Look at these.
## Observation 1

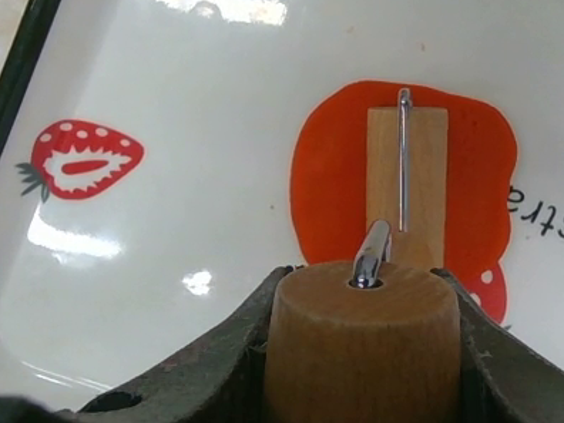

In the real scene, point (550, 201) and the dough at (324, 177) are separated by 10.2 cm, point to point.
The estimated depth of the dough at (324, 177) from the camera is 25.2 cm.
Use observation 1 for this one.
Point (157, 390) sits 8.3 cm from the camera.
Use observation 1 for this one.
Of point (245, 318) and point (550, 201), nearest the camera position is point (245, 318).
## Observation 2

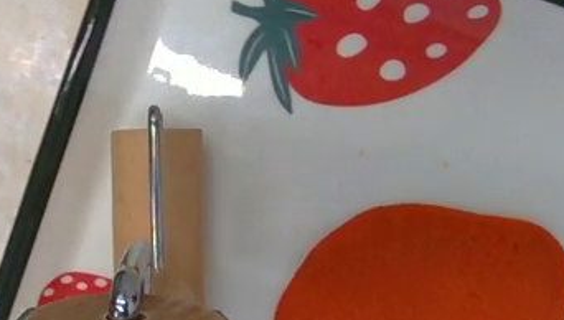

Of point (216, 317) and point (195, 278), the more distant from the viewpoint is point (195, 278).
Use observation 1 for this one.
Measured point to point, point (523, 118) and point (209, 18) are 13.3 cm apart.
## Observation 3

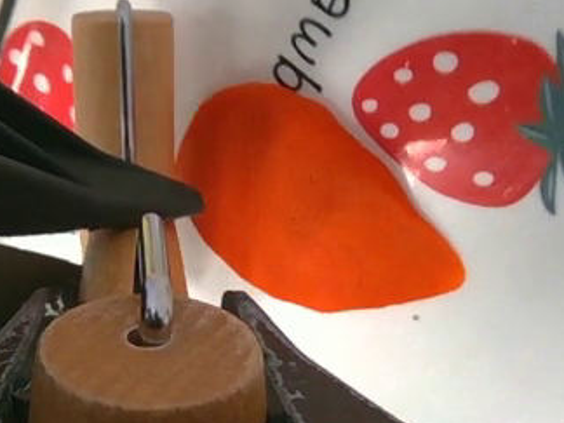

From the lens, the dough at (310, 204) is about 23.6 cm away.
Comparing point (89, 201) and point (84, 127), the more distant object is point (84, 127).
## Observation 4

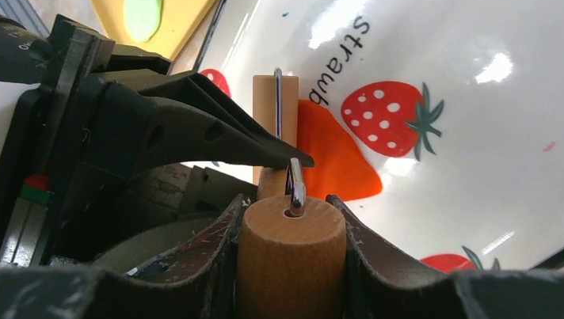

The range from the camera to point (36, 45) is 9.3 cm.
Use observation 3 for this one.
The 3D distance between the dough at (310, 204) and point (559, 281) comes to 7.2 cm.
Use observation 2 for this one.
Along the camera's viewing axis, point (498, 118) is 26.4 cm out.
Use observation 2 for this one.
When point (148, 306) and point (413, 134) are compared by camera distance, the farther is point (413, 134).
